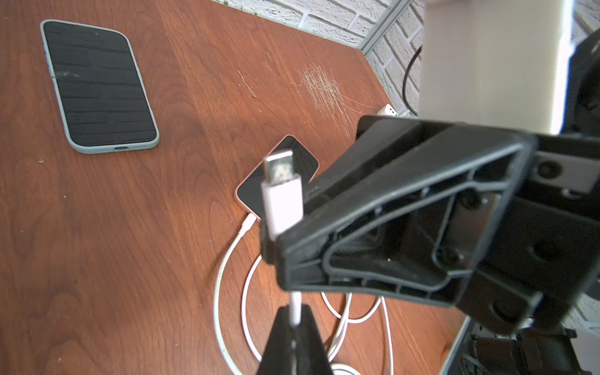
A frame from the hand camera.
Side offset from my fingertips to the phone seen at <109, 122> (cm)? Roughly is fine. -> 19 left
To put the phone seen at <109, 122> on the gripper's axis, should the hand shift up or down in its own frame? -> up
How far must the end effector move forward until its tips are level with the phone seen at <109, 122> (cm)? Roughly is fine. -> 16
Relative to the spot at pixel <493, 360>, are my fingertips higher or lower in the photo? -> higher
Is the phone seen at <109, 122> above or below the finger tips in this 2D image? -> above
